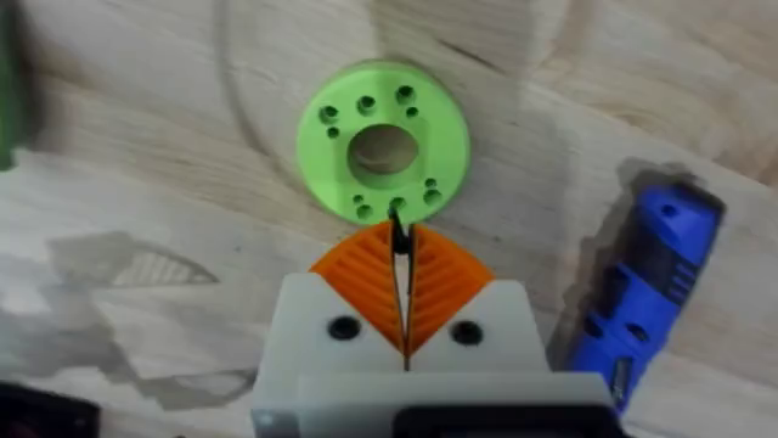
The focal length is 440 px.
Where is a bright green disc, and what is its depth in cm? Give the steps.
Location: (382, 93)
Opposite edges: (298, 144), (468, 139)
Apparent size = sqrt((468 - 298)**2 + (144 - 139)**2) = 170 px
Real size ~ 8.4 cm
Depth = focal length * real size / apparent size = 440 * 8.4 / 170 = 21.7 cm
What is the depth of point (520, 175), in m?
0.253
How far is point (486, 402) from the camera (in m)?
0.111
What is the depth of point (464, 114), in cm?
23.3
